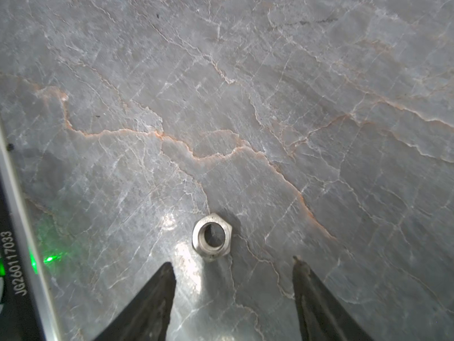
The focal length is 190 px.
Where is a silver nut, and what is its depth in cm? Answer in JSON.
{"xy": [207, 251], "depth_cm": 11.4}
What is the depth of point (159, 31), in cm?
16.7
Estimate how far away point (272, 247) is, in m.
0.12
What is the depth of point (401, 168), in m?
0.12
